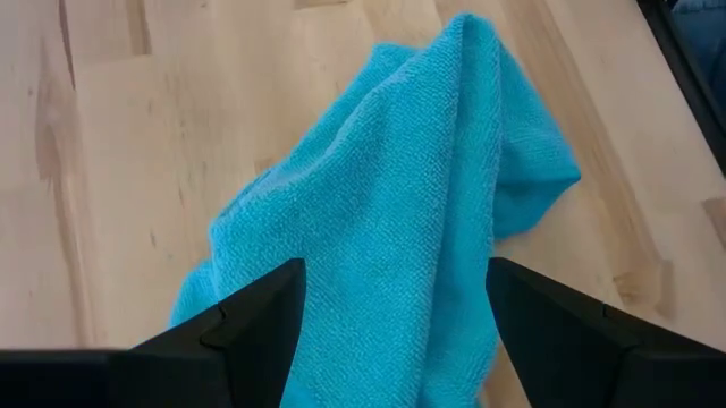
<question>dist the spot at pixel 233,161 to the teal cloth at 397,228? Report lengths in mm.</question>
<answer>104 millimeters</answer>
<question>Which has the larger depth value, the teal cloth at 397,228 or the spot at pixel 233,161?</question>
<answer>the spot at pixel 233,161</answer>
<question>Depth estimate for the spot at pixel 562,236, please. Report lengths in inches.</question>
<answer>8.2 inches</answer>
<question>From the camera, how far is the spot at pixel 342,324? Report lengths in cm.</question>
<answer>15.3 centimeters</answer>
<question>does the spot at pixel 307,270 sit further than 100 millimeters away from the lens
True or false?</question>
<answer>true</answer>
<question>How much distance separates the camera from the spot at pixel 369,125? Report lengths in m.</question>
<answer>0.161 meters</answer>
